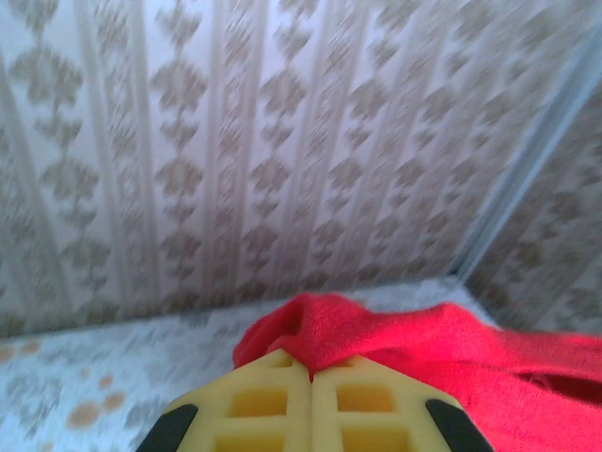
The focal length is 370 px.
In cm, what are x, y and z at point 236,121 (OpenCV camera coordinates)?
(-9.6, -14.9, 52.1)

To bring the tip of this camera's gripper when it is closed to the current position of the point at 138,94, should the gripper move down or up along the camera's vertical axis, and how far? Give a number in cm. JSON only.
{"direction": "up", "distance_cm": 19.8}

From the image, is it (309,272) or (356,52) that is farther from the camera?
(309,272)

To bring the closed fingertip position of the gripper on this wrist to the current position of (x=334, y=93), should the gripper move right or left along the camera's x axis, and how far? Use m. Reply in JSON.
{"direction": "right", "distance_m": 0.043}

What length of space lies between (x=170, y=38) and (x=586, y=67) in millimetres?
720

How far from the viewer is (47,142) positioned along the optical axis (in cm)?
45.0

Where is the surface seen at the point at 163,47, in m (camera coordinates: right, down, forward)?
(-0.167, -0.212, 0.430)

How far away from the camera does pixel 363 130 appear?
0.607 m

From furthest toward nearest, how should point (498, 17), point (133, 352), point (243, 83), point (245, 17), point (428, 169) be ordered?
1. point (428, 169)
2. point (133, 352)
3. point (498, 17)
4. point (243, 83)
5. point (245, 17)

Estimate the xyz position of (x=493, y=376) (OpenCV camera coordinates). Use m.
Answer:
(0.053, 0.042, 0.102)

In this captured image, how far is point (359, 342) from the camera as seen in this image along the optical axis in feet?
0.279

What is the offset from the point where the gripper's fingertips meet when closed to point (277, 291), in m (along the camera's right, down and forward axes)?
(-0.060, 0.105, 0.696)

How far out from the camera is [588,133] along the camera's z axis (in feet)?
2.231

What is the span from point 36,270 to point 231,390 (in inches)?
24.79

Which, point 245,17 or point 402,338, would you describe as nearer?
point 402,338

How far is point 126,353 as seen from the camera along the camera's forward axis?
62.0cm

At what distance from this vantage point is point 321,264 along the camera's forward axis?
2.583 ft

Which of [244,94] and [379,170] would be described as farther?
[379,170]

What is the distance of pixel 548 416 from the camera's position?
105 mm

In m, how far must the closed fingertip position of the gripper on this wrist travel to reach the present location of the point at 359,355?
0.016

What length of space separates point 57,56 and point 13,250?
0.964ft

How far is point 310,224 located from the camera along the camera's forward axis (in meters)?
0.703

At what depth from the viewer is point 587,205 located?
0.690 meters

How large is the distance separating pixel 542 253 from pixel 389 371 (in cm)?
86.1

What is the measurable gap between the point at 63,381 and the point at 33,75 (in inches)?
17.55

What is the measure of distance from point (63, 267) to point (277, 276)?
376 mm

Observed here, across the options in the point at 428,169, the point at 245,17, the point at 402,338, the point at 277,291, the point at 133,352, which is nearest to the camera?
the point at 402,338
